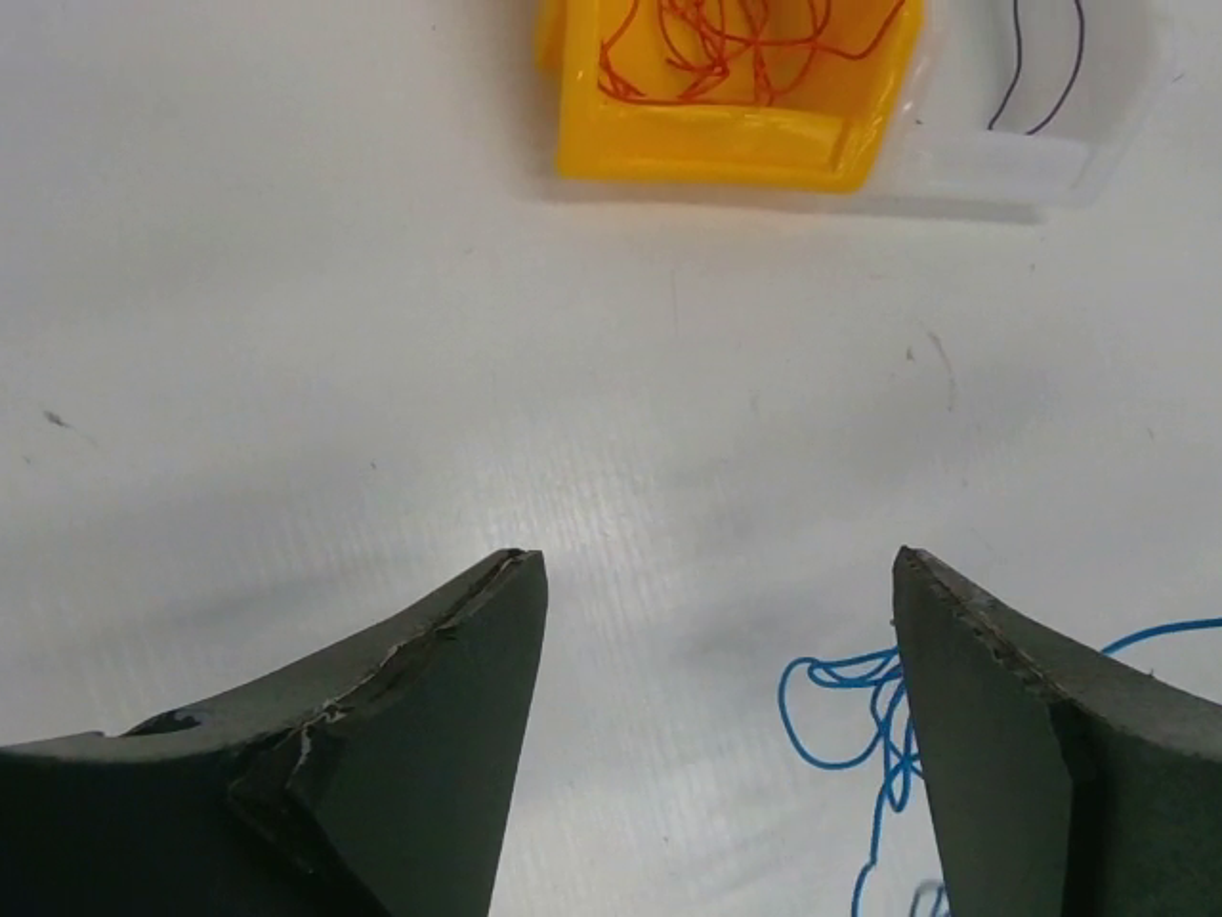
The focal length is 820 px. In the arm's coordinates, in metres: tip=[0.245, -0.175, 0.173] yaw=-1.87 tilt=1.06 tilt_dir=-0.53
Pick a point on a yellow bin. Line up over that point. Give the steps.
Yellow bin: at (778, 128)
Going straight down, the gripper lands at: (551, 577)
Gap right in the picture ≈ 0.066 m
Gap up in the picture ≈ 0.160 m
Picture right, in the arm's axes = (cos(yaw), sin(yaw)) = (cos(-1.87), sin(-1.87)) = (-0.295, -0.956)
Picture up, in the arm's axes = (-sin(yaw), cos(yaw)) = (0.956, -0.295)
Move = gap right * picture right + gap up * picture up = 0.066 * (-0.295, -0.956) + 0.160 * (0.956, -0.295) = (0.133, -0.110) m
Target = tip + move = (0.245, -0.175) + (0.133, -0.110) = (0.378, -0.285) m
Distance to move = sqrt(0.133^2 + (-0.110)^2) = 0.173 m
Already lined up (within 0.02 m)? 0.173 >= 0.02, so no
